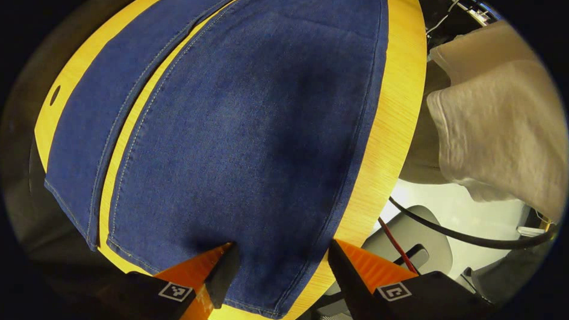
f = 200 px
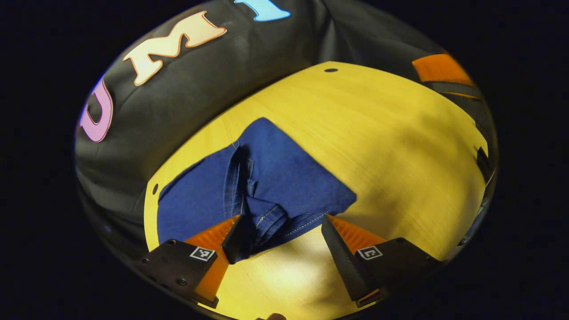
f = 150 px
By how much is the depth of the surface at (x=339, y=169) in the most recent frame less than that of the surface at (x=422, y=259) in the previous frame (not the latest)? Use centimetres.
2.9 cm
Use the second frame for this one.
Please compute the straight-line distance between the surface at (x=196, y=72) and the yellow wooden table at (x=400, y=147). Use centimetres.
52.2 cm
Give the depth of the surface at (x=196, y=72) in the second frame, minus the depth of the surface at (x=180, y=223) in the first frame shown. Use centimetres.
14.7 cm
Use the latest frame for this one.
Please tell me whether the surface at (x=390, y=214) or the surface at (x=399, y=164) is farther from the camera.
The surface at (x=399, y=164)
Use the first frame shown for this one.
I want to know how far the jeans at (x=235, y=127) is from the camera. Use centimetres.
13.5 cm
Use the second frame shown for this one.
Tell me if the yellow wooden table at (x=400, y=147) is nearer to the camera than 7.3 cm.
No
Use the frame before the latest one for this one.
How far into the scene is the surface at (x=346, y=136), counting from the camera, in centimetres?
13.3 cm
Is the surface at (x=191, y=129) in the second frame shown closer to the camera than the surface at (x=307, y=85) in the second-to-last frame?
No
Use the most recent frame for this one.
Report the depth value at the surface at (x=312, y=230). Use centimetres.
14.1 cm
